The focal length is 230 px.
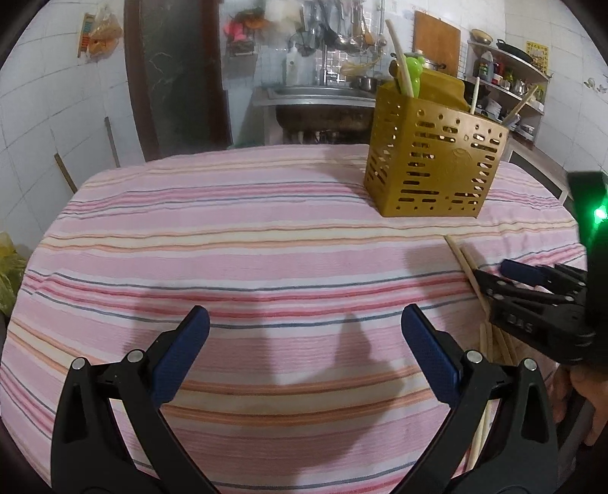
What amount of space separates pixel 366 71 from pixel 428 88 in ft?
4.251

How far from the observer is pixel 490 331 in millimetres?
135

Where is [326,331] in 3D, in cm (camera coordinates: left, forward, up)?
(-1.5, 14.8, -6.0)

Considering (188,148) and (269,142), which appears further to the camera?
(188,148)

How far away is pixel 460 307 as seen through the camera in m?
0.156

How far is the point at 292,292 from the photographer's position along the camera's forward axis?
0.169 metres

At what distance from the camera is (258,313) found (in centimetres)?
15.5

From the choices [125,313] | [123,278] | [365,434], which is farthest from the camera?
[123,278]

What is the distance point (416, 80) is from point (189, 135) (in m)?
1.553

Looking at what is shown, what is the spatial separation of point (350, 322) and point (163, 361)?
0.121 metres

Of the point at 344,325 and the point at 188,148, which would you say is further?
the point at 188,148

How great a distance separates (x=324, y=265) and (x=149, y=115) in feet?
5.379

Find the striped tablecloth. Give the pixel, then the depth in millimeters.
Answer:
(236, 243), 202 millimeters

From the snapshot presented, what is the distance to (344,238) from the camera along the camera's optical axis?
0.212m

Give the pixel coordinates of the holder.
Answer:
(433, 167)

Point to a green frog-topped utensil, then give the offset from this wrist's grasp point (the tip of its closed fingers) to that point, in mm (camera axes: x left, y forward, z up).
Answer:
(414,74), offset (-92, 10, 172)

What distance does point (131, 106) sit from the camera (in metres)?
1.039

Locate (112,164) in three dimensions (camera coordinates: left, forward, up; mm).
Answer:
(1344, 1169, 545)

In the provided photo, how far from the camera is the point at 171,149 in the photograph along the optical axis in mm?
1350

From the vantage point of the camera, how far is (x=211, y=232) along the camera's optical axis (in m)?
0.210
